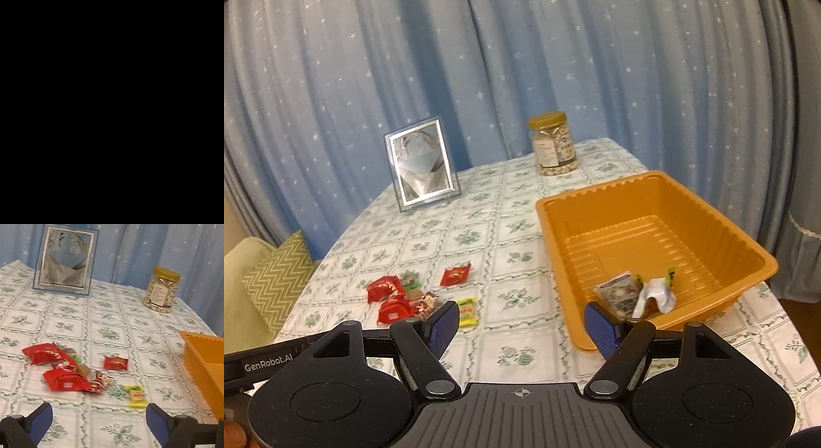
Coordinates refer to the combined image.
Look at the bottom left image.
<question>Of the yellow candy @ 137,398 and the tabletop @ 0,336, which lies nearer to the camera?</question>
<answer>The yellow candy</answer>
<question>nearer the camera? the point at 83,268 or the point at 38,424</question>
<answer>The point at 38,424</answer>
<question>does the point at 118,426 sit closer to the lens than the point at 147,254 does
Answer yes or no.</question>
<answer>Yes</answer>
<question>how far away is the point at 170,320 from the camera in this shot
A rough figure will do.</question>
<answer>646 mm</answer>
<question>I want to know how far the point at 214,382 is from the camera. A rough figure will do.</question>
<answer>314 mm</answer>
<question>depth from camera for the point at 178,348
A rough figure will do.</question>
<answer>506 mm</answer>
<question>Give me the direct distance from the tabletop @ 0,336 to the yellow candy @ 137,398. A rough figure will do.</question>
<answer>288 mm</answer>
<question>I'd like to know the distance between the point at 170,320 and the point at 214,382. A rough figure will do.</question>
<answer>356 mm</answer>
